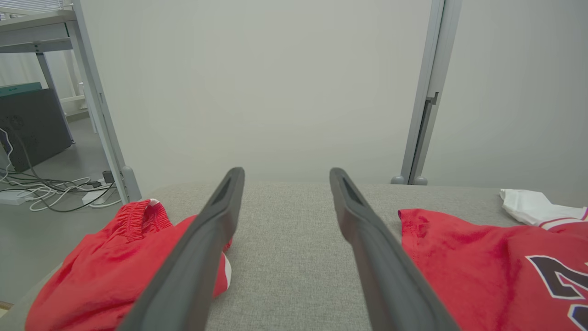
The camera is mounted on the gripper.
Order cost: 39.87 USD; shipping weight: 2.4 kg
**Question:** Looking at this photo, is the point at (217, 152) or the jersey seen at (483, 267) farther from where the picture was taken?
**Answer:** the point at (217, 152)

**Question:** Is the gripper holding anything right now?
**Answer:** No, nothing

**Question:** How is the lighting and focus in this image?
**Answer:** The scene is evenly lit and mostly clear, though the gripper fingers in the foreground are blurry.

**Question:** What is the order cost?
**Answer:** 39.87 USD

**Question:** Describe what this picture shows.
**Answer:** Two open gripper fingers point over a grey surface with red fabric items on the left and right, a pale panel behind, and cables on the floor at the far left.

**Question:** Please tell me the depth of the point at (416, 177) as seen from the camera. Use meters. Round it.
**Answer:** 0.72 metres

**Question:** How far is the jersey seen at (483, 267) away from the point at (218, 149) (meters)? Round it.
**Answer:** 0.71 metres

